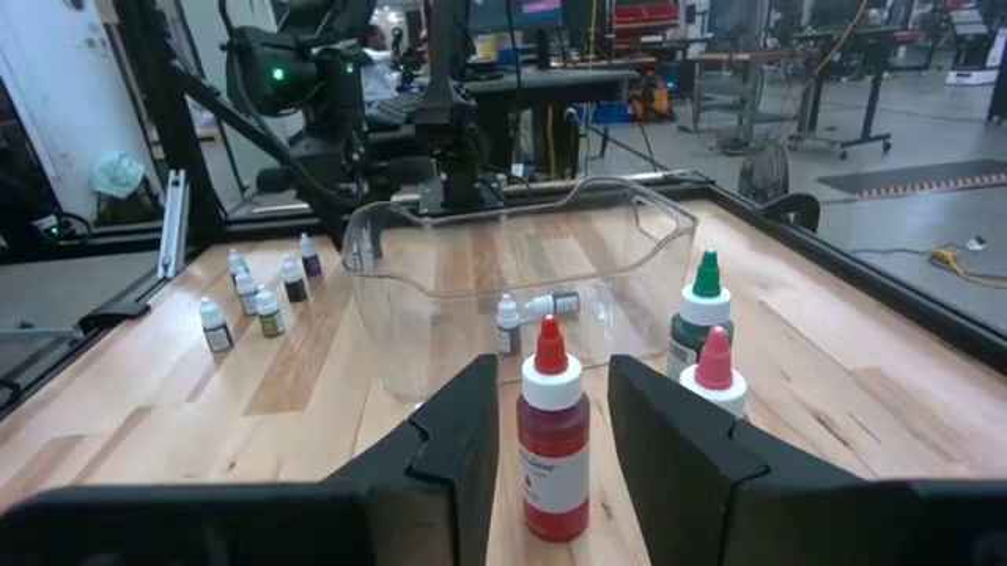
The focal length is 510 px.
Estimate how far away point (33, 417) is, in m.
0.380
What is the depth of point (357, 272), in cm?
30.7
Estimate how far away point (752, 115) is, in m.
2.981
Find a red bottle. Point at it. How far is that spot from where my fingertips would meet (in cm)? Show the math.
Where the fingertips would meet: at (554, 371), depth ≈ 10.9 cm
Red bottle: at (551, 433), depth ≈ 22.6 cm
Forward = object depth - fingertip depth = 22.6 - 10.9 = 11.7 cm
Right of the fingertips ≈ 1.0 cm
Down from the fingertips ≈ 4.7 cm
Total distance = sqrt(forward^2 + right^2 + down^2) = sqrt(11.7^2 + 1.0^2 + 4.7^2) = 12.6 cm
